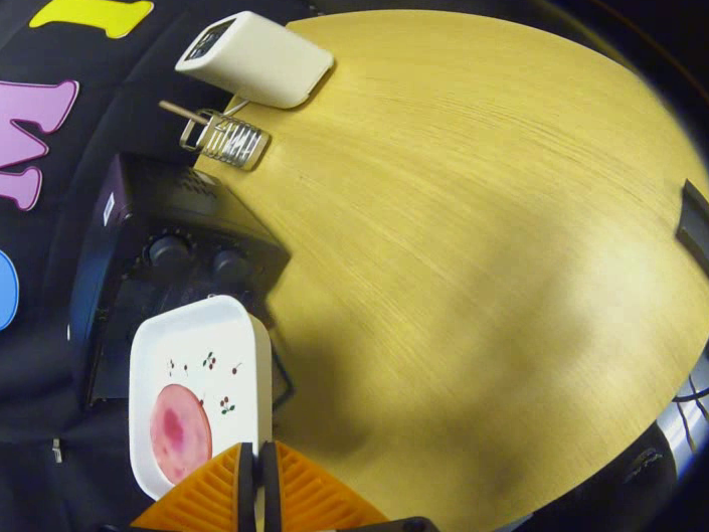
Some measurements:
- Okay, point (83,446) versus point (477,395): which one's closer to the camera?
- Point (477,395).
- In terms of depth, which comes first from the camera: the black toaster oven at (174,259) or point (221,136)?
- The black toaster oven at (174,259).
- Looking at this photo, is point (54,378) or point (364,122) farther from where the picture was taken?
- Point (54,378).
